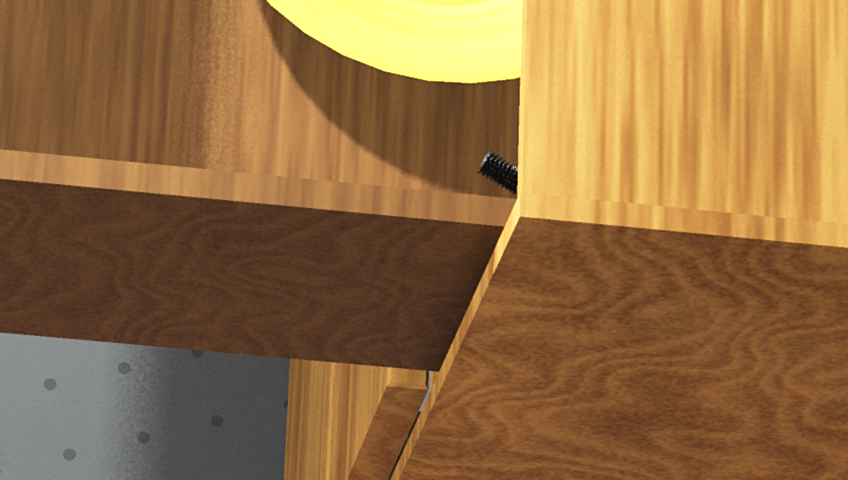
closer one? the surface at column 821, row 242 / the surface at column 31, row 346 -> the surface at column 821, row 242
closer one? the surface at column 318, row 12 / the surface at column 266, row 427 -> the surface at column 318, row 12
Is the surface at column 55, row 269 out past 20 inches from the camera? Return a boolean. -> true
